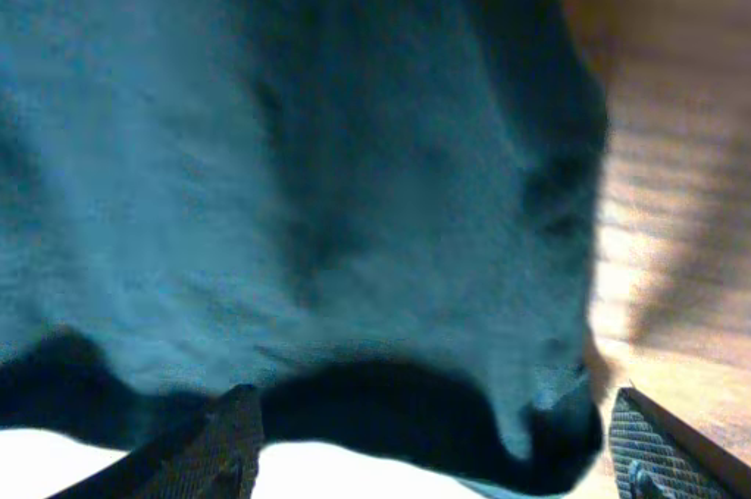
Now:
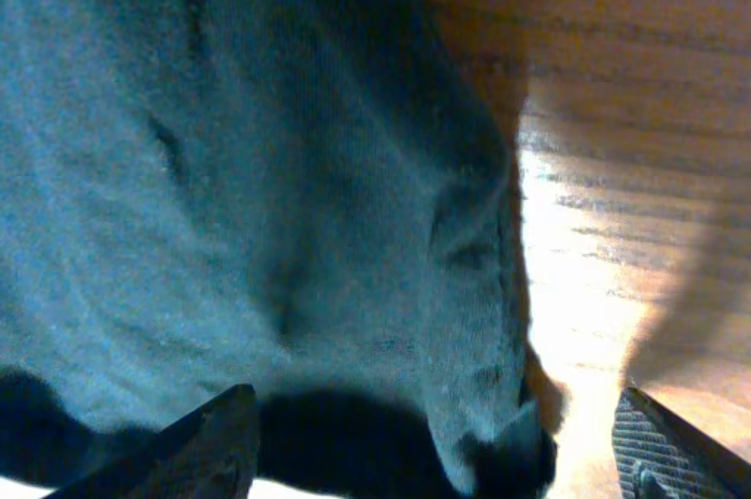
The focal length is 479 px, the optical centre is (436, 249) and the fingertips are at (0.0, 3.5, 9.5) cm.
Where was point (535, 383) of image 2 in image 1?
[589, 355]
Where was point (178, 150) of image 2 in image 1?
[280, 116]
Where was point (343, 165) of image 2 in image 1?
[432, 135]
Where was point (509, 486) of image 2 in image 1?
[562, 453]
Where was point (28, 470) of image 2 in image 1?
[77, 429]
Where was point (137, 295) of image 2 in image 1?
[214, 259]
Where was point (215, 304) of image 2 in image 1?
[289, 271]
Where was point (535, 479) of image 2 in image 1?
[585, 447]
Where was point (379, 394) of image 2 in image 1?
[436, 364]
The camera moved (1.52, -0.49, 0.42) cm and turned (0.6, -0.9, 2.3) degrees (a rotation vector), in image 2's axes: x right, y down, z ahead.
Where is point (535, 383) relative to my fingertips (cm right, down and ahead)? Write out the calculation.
Match in image 1: (589, 355)
Lens distortion: small
With the camera's turn undone = (589, 355) rotated by (-0.6, 0.9, -2.3) degrees = (602, 354)
Parallax in x = 602 − 535 = 67 px
Pixels from centre = 602 − 436 = 166 px
Depth = (focal length × move right − pixels from centre × move ahead) / parallax = (479 × 1.52 − 166 × 0.42) / 67 = (728.08 − 69.72) / 67 = 658.36 / 67 = 9.8 cm
Right of the camera = (x − centre x) × depth / focal length = (535 − 436) × 9.8 / 479 = 2.0 cm
Down from the camera = (y − centre y) × depth / focal length = (383 − 249) × 9.8 / 479 = 2.7 cm
Offset = (right, down, depth) − fingertips = (2.0, 2.7, 9.8) − (0.0, 3.5, 9.5) = (2.0, -0.8, 0.3) cm
Would the fingertips close on that exact spot? maybe
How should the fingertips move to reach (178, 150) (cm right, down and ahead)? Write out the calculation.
Match in image 1: (280, 116)
Lens distortion: small
With the camera's turn undone = (280, 116) rotated by (-0.6, 0.9, -2.3) degrees = (284, 128)
Parallax in x = 284 − 178 = 106 px
Pixels from centre = 284 − 436 = -152 px
Depth = (focal length × move right − pixels from centre × move ahead) / parallax = (479 × 1.52 − (-152) × 0.42) / 106 = (728.08 − (-63.84)) / 106 = 791.92 / 106 = 7.5 cm
Right of the camera = (x − centre x) × depth / focal length = (178 − 436) × 7.5 / 479 = -4.0 cm
Down from the camera = (y − centre y) × depth / focal length = (150 − 249) × 7.5 / 479 = -1.6 cm
Offset = (right, down, depth) − fingertips = (-4.0, -1.6, 7.5) − (0.0, 3.5, 9.5) = (-4.0, -5.1, -2.0) cm
Would the fingertips close on that exact spot? no
